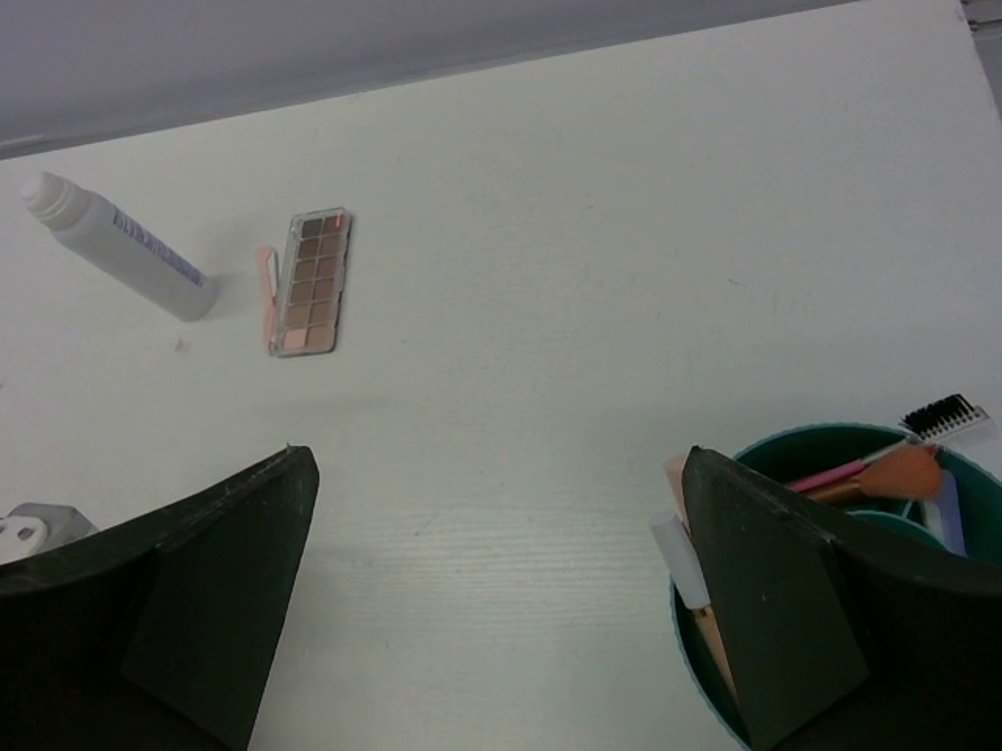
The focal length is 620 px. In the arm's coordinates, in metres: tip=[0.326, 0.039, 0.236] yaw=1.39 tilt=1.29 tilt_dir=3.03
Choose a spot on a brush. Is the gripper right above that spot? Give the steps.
Brush: at (905, 473)
Spot straight below the gripper: (603, 570)
Offset right in the picture ≈ 0.134 m
Offset up in the picture ≈ 0.022 m
Picture right, in the arm's axes = (cos(yaw), sin(yaw)) = (cos(1.39), sin(1.39)) = (0.180, 0.984)
Picture up, in the arm's axes = (-sin(yaw), cos(yaw)) = (-0.984, 0.180)
Move = offset right × picture right + offset up × picture up = 0.134 × (0.180, 0.984) + 0.022 × (-0.984, 0.180) = (0.002, 0.136) m
Goal = tip + move = (0.326, 0.039) + (0.002, 0.136) = (0.328, 0.175) m
Distance to move = √(0.002² + 0.136²) = 0.136 m
Lined up (within 0.02 m)? 0.136 ≥ 0.02, so no
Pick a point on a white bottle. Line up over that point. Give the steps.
White bottle: at (82, 218)
Spot straight below the gripper: (603, 570)
Offset right in the picture ≈ -0.318 m
Offset up in the picture ≈ 0.219 m
Picture right, in the arm's axes = (cos(yaw), sin(yaw)) = (cos(1.39), sin(1.39)) = (0.180, 0.984)
Picture up, in the arm's axes = (-sin(yaw), cos(yaw)) = (-0.984, 0.180)
Move = offset right × picture right + offset up × picture up = -0.318 × (0.180, 0.984) + 0.219 × (-0.984, 0.180) = (-0.273, -0.273) m
Goal = tip + move = (0.326, 0.039) + (-0.273, -0.273) = (0.053, -0.234) m
Distance to move = √((-0.273)² + (-0.273)²) = 0.386 m
Lined up before moving (within 0.02 m)? 0.386 ≥ 0.02, so no
